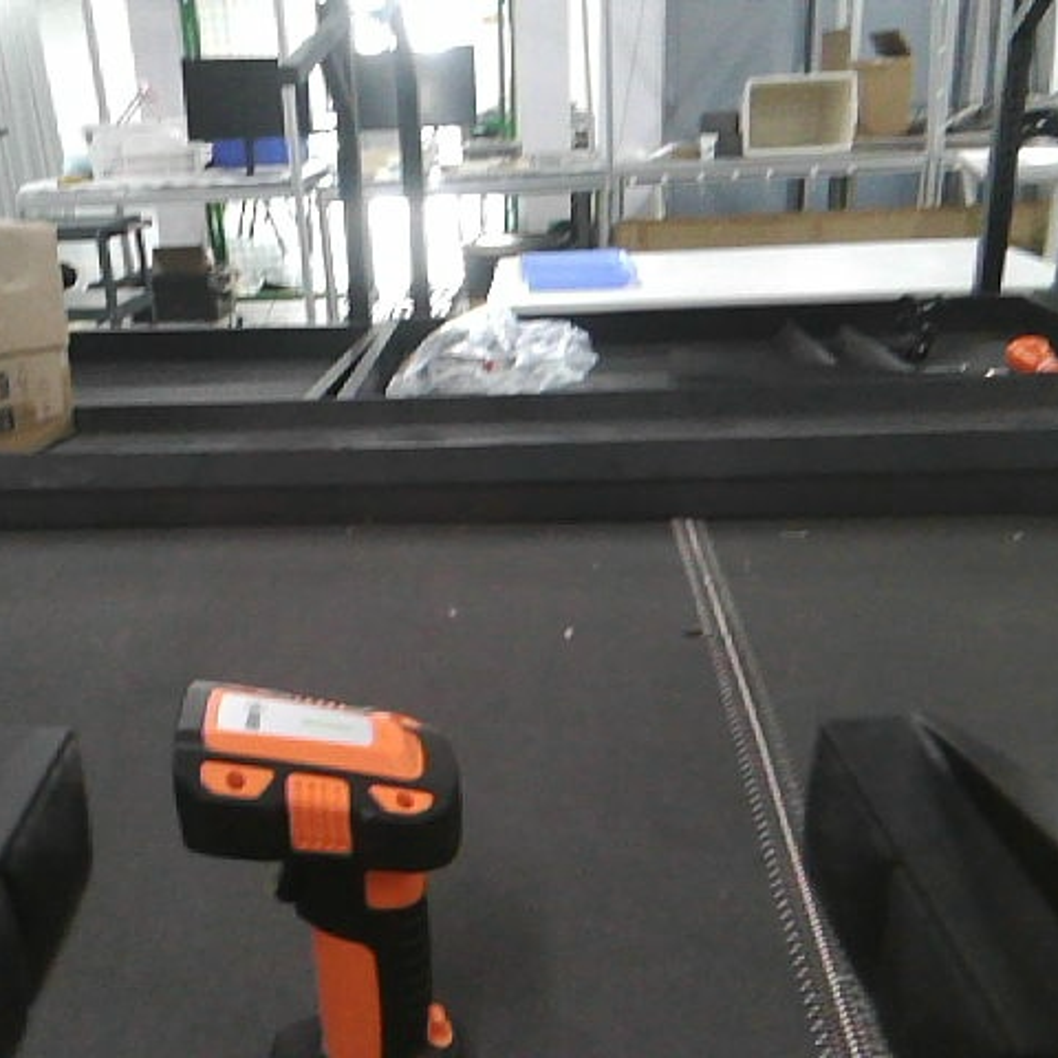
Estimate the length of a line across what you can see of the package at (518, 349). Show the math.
Actual span ≈ 29.5 cm
Edges: (414, 352), (590, 348)
Span in the image = √((590 − 414)² + (352 − 348)²) = 176 px
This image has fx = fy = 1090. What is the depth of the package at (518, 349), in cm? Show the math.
Depth = focal length × actual span / span in the image = 1090 × 29.5 / 176 = 182.7 cm
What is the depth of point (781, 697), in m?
0.703
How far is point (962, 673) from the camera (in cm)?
71.6
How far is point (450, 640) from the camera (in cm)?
80.2
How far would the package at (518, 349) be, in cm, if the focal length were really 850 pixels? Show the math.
Depth = focal length × actual span / span in the image = 850 × 29.5 / 176 = 142.5 cm
